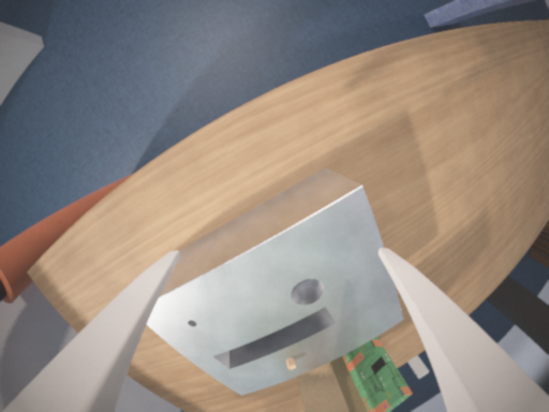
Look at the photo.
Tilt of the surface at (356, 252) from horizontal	0°
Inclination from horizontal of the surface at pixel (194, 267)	90°
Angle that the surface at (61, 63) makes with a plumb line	90°
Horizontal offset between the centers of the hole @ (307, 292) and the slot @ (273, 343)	6.2 cm
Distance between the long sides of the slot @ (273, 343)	2.6 cm
